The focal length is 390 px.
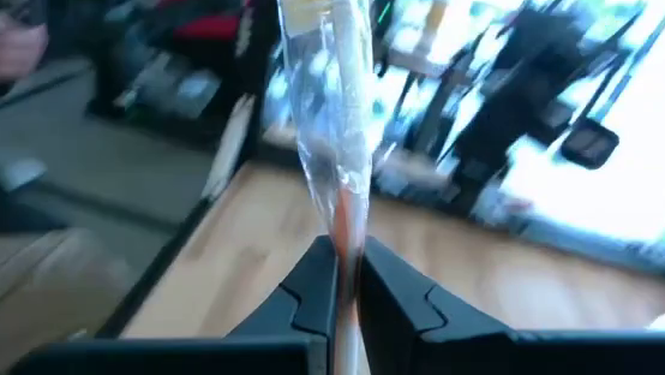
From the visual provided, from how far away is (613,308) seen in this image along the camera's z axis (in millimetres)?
552

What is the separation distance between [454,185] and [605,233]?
0.287 m

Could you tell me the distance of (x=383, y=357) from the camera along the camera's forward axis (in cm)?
7.9

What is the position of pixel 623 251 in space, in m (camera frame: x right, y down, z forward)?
(0.474, 0.105, 0.655)

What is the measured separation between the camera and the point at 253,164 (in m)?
0.630

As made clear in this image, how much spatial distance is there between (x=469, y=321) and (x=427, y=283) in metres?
0.015

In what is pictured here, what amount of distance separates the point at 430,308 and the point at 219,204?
0.490m

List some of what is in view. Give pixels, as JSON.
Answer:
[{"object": "clear wrapper", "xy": [323, 97]}]

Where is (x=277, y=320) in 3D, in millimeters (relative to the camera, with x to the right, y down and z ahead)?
(-9, 21, 62)

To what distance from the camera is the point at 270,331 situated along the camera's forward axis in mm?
59

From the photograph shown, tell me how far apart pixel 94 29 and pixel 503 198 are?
0.674 m

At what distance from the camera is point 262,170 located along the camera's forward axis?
62.0 centimetres

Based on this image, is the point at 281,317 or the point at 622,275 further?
the point at 622,275

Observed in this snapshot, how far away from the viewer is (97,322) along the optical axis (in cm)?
34.6

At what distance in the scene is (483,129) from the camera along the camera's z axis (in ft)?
1.884

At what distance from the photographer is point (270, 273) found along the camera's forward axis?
0.450 m

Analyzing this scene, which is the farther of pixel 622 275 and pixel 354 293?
pixel 622 275

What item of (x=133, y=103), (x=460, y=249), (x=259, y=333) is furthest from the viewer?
(x=133, y=103)
